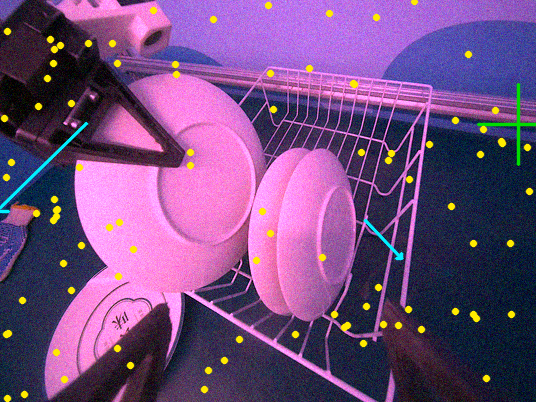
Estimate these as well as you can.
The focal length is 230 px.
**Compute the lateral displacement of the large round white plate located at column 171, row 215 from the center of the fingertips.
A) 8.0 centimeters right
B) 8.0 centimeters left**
B

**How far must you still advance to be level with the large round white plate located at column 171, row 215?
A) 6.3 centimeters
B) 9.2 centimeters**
B

